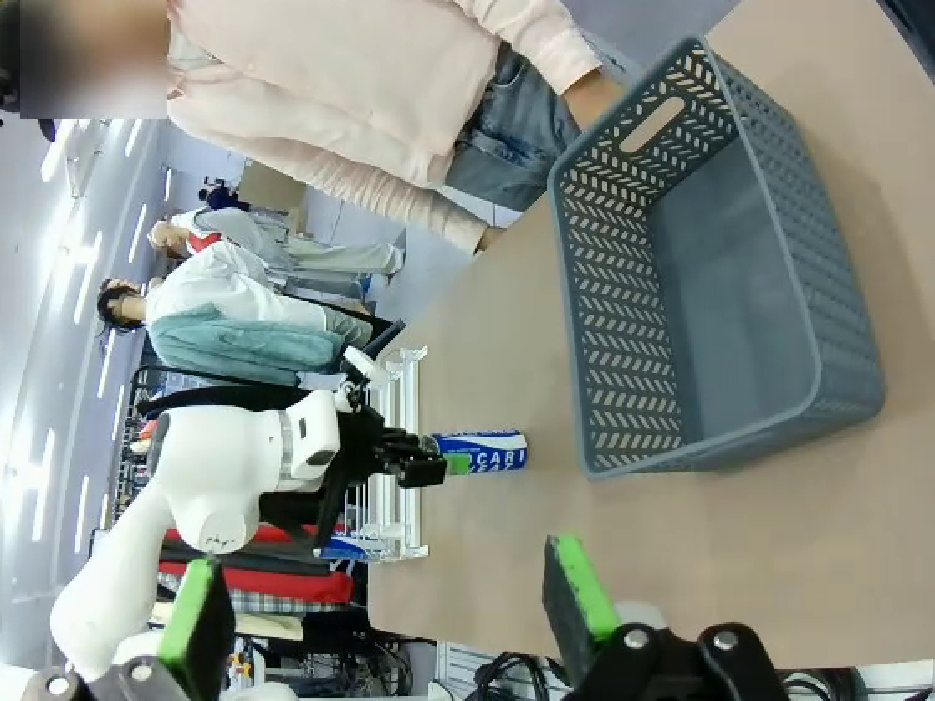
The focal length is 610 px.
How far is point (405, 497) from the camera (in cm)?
106.8
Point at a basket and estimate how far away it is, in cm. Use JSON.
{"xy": [721, 327], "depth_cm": 48.6}
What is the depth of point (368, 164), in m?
0.82
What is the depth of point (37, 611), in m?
3.35
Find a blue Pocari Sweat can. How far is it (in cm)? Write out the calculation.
Pixel: (497, 450)
Edge pixels: (474, 431), (476, 473)
Span in the image = √((476 - 474)² + (473 - 431)²) = 42 px
Real span ≈ 5.1 cm
Distance = focal length × real span / span in the image = 610 × 5.1 / 42 = 74.1 cm
